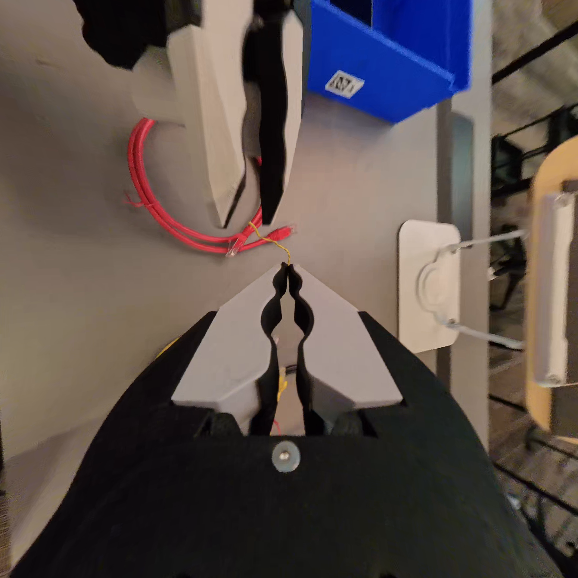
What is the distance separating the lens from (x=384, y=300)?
39.0 cm

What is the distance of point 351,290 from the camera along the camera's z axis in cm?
35.9

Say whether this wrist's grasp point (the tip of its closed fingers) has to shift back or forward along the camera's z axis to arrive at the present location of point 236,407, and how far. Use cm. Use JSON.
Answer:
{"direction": "back", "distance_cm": 8.7}

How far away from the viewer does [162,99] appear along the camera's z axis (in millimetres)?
103

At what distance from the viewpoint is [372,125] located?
14.52 inches

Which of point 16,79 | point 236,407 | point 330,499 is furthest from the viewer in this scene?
point 16,79

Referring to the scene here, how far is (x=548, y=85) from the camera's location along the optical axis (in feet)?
7.122

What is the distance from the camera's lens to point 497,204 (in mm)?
1839

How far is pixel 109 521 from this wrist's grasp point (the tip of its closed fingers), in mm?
128

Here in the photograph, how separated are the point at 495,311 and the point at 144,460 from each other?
2485 mm

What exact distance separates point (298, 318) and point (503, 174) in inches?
90.02

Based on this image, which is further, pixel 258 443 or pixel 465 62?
pixel 465 62

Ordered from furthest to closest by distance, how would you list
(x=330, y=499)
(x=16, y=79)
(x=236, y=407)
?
1. (x=16, y=79)
2. (x=236, y=407)
3. (x=330, y=499)

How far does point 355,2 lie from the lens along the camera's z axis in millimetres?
277

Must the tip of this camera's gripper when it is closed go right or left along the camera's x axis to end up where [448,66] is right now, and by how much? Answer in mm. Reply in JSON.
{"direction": "right", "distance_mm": 210}

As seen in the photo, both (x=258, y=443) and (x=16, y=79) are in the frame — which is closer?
(x=258, y=443)

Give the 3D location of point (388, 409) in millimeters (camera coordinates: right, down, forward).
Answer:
(26, 31, 62)

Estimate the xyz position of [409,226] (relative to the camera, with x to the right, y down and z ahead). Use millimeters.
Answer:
(203, -105, 408)

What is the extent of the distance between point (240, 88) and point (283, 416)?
327mm

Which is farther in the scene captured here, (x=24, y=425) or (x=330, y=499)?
(x=24, y=425)

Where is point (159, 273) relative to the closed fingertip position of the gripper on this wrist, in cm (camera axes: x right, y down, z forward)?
(-13.2, -0.1, 9.4)

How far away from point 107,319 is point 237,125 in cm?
22.0

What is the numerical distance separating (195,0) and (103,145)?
0.212m

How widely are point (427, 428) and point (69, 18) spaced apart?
1.247ft

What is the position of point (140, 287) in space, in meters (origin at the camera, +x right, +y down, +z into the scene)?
(-0.147, -0.001, 0.239)

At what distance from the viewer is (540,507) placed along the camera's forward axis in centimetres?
213.9

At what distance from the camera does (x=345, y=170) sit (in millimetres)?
348
